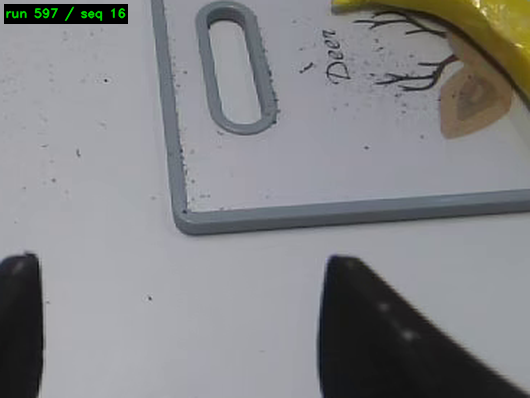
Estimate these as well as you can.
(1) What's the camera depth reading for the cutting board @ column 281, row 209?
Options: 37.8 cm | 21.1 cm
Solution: 37.8 cm
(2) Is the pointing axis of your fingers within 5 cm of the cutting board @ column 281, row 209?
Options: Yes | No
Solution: No
